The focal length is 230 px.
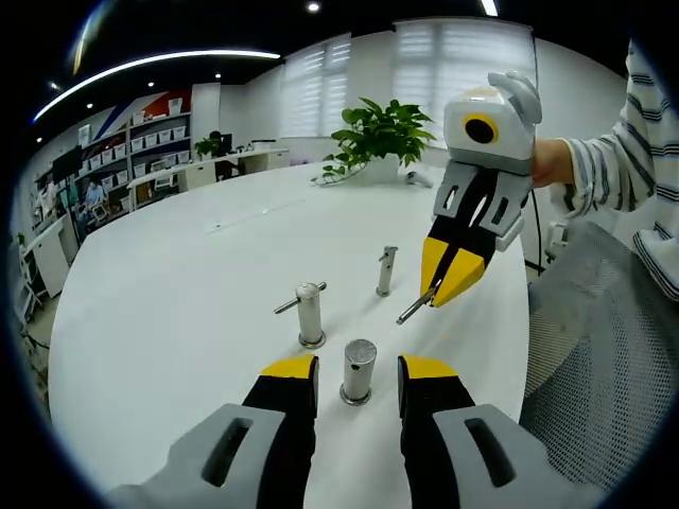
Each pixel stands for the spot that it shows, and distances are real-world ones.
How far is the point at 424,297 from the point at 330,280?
16.6 cm

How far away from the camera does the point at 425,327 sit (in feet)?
0.758

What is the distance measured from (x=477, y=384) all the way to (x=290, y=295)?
0.757 ft

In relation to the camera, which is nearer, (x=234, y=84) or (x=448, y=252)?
(x=448, y=252)

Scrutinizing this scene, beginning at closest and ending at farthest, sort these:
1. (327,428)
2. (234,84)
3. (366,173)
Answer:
(327,428)
(366,173)
(234,84)

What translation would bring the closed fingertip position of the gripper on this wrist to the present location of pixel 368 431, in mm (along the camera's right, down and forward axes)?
(7, 71, 17)

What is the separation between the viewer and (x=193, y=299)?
23.5 centimetres

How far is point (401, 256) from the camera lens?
365 mm

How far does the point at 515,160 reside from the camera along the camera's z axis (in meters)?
0.128

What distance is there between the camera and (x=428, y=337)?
0.715 feet

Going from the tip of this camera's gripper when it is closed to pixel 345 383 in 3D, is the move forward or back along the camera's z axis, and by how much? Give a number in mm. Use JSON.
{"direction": "forward", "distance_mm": 28}

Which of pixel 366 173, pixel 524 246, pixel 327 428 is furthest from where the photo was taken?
pixel 524 246

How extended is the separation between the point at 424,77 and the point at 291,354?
2.829 m

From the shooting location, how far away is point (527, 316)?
9.45 inches

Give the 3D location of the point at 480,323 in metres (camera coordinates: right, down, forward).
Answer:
(0.152, 0.079, 0.234)

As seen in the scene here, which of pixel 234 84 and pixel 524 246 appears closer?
pixel 524 246

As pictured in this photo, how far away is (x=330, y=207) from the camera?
1.832 ft

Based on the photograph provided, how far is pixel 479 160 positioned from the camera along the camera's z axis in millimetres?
157

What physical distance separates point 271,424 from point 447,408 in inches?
2.29

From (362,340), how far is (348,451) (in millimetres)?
88

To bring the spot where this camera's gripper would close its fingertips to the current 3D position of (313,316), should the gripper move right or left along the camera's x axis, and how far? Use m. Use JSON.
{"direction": "left", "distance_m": 0.039}

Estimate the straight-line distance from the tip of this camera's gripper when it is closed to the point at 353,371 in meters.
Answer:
0.016

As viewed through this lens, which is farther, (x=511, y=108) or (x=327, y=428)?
(x=327, y=428)

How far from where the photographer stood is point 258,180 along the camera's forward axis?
84.3 cm

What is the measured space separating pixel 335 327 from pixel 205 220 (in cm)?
45.8

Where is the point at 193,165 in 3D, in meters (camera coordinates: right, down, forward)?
(-1.923, -1.110, 1.997)

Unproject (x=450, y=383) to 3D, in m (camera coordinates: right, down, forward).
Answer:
(0.039, 0.051, 0.076)
